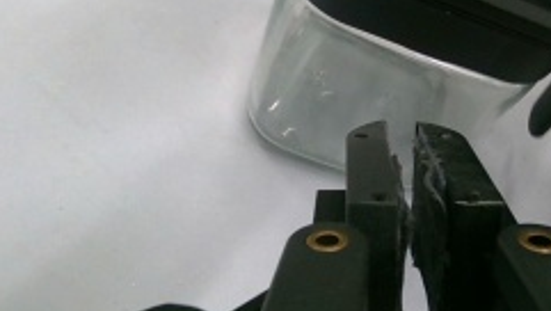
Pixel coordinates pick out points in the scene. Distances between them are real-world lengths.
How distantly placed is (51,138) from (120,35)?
0.045 metres

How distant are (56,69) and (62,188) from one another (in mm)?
42

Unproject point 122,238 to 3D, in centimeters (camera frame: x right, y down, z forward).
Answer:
(-4.2, 2.3, 14.7)

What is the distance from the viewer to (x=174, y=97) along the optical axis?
6.83 inches

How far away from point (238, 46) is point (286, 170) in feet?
0.175

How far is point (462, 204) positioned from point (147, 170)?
0.359 feet

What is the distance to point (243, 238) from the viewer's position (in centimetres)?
15.3

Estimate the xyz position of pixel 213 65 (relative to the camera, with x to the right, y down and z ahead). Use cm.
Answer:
(-2.1, -3.2, 18.3)

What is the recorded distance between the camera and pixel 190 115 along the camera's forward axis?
17.1 centimetres

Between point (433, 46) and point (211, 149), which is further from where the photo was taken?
point (211, 149)

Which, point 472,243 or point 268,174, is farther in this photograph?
point 268,174

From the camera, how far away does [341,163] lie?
16.9 centimetres

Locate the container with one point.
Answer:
[405, 56]

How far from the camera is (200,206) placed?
0.156m

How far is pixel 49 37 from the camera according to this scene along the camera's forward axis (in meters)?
0.175

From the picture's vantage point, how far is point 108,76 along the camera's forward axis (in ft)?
0.565

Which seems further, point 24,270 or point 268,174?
point 268,174

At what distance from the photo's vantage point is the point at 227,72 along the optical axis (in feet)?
0.601
